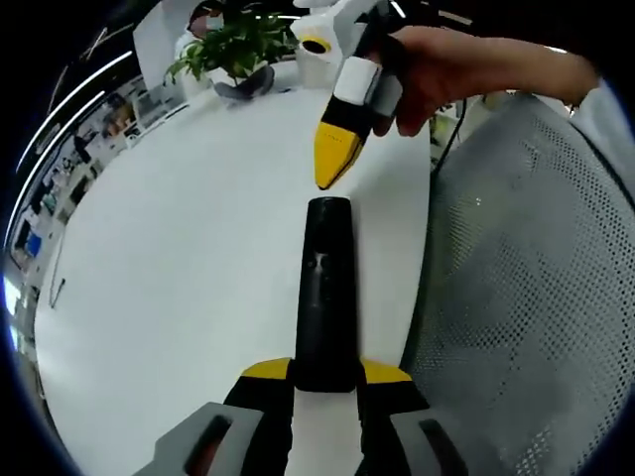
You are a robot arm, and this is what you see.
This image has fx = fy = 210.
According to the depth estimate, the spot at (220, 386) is 4.6 in from the camera.
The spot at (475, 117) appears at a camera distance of 26.4 in.
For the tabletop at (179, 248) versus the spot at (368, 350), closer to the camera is the spot at (368, 350).
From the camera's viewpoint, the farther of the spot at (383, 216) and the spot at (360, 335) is the spot at (383, 216).
